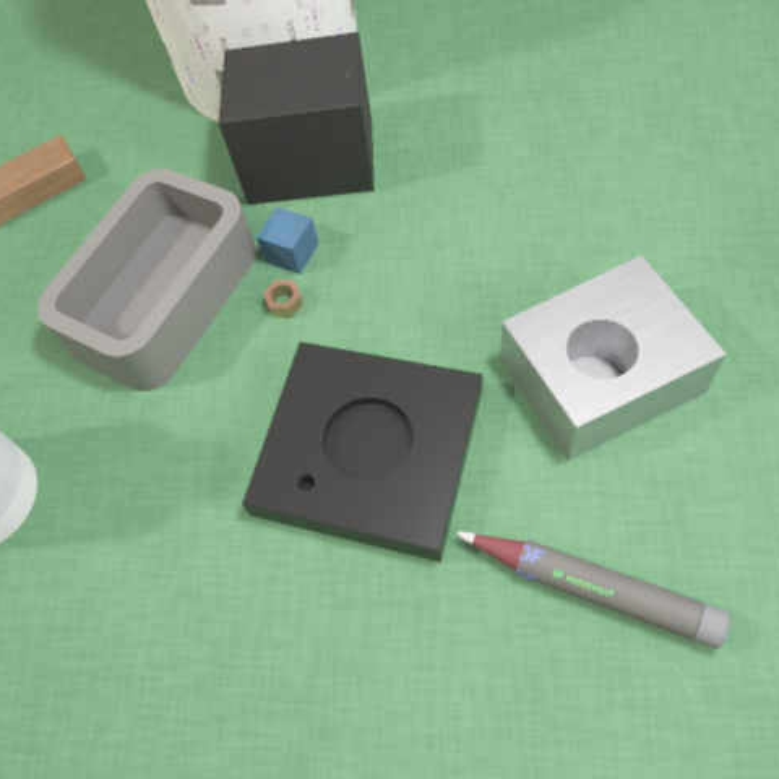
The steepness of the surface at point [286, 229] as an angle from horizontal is 0°.
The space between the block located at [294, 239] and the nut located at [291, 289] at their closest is 1.0 cm.
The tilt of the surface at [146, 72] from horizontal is 0°.
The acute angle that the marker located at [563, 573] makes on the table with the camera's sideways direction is 22°.
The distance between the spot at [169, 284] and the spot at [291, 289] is 6.1 cm.
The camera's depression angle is 62°.
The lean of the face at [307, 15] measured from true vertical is 1°.
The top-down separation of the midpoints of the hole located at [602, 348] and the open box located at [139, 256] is 20.9 cm.
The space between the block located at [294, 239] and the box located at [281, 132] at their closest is 2.0 cm.
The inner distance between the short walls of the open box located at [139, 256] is 8.3 cm.
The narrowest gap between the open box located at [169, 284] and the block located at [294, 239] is 0.6 cm.
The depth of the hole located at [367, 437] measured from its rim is 0.6 cm.
